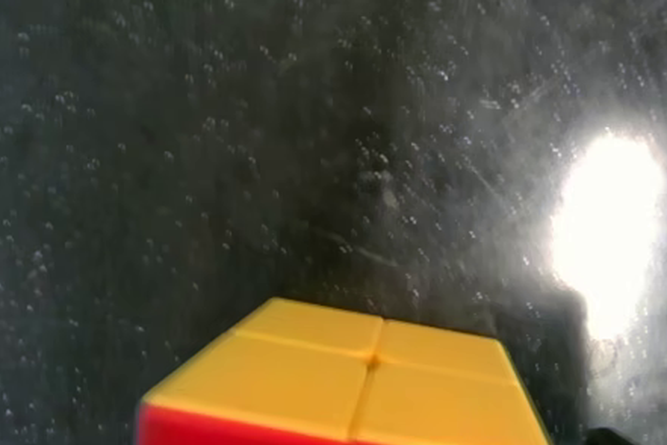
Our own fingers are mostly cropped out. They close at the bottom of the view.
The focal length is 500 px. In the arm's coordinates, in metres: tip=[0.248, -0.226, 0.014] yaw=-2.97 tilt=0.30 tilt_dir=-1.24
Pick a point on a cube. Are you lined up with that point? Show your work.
Cube: at (356, 382)
Going straight down, the gripper lands at: (407, 402)
Error right in the picture ≈ -0.007 m
Error up in the picture ≈ 0.019 m
Picture right, in the arm's axes = (cos(yaw), sin(yaw)) = (cos(-2.97), sin(-2.97)) = (-0.985, -0.171)
Picture up, in the arm's axes = (-sin(yaw), cos(yaw)) = (0.171, -0.985)
Move = error right * picture right + error up * picture up = -0.007 * (-0.985, -0.171) + 0.019 * (0.171, -0.985) = (0.010, -0.018) m
New position = tip + move = (0.248, -0.226) + (0.010, -0.018) = (0.258, -0.244) m
Length of the move = sqrt(0.010^2 + (-0.018)^2) = 0.021 m
Lined up (within 0.02 m)? 0.021 >= 0.02, so no
